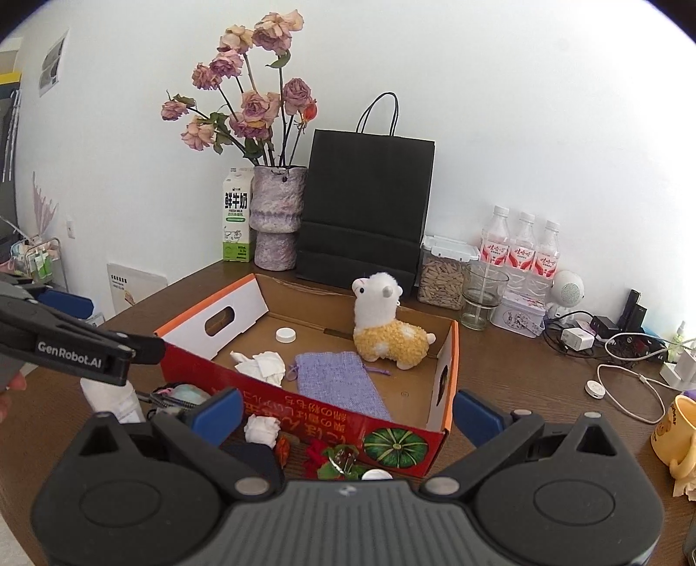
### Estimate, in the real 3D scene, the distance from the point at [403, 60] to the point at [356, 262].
19.1 in

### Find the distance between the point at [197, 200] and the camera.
33.6 in

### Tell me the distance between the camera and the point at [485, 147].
23.1 in

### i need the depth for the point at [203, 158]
31.2 in

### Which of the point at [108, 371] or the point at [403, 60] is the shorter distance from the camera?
The point at [108, 371]

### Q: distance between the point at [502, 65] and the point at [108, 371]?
32.1 in

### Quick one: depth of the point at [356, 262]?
26.1 in

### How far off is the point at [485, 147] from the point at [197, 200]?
31.2 in

